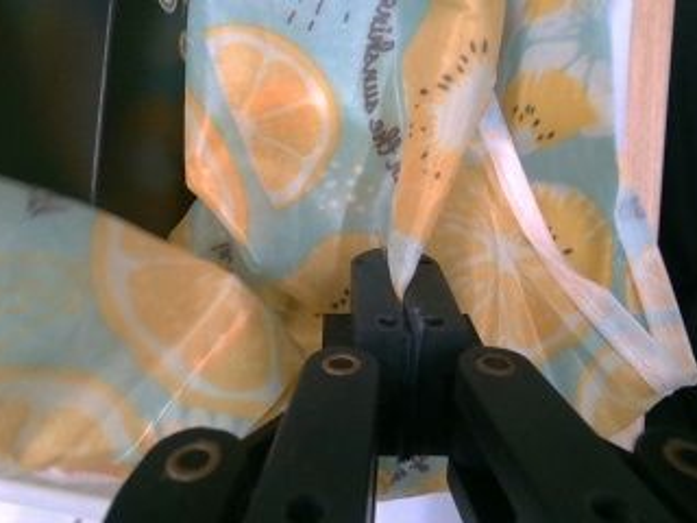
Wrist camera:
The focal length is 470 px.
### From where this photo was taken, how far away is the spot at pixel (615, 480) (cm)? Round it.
5 centimeters.

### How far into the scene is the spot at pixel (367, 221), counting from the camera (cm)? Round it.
11 centimeters.

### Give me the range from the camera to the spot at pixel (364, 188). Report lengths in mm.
109 millimeters.

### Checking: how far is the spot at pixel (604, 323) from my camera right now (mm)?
109 millimeters.

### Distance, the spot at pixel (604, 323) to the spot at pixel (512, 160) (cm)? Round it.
5 centimeters.

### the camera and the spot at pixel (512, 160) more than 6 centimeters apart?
Yes.

